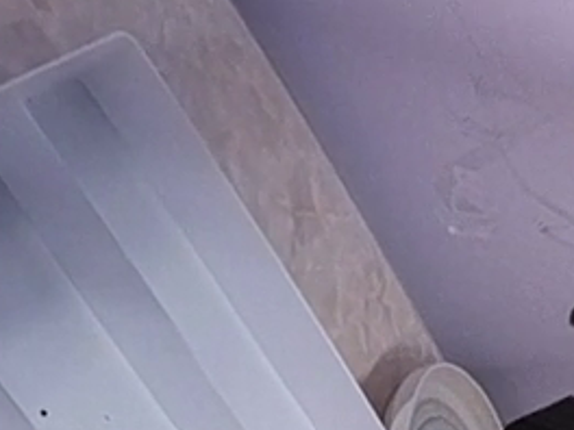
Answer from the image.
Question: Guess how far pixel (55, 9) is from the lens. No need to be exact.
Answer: roughly 36 cm

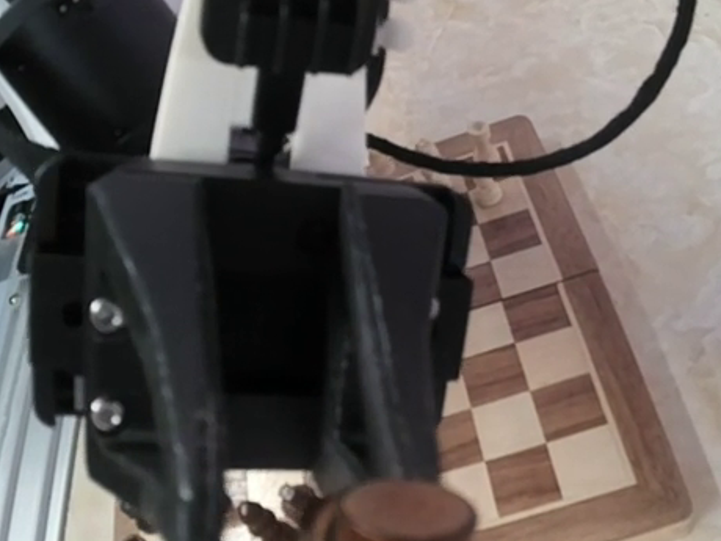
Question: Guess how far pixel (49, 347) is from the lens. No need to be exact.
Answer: roughly 18 cm

